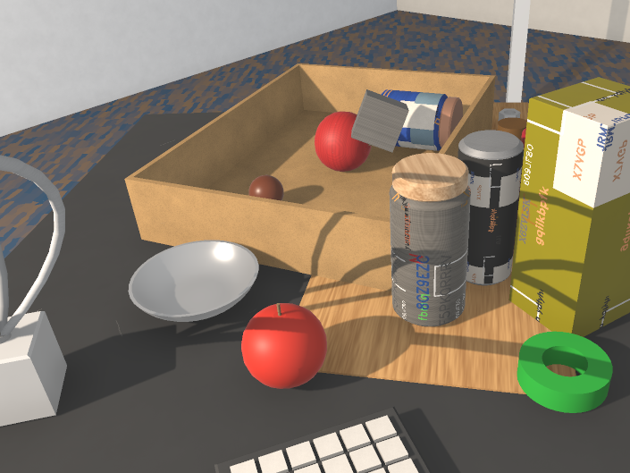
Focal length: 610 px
Prompt: Depth comparison between the can at (491,202) and the bowl at (194,280): which is farther?
A: the bowl
B: the can
Response: A: the bowl

Prompt: Which is the more faraway one, the surface at (32,151) or the surface at (284,305)?
A: the surface at (32,151)
B: the surface at (284,305)
Response: A: the surface at (32,151)

Prompt: What distance is the jar at (429,238) from the camera at?
A: 11.1 inches
B: 18.3 inches
Response: B: 18.3 inches

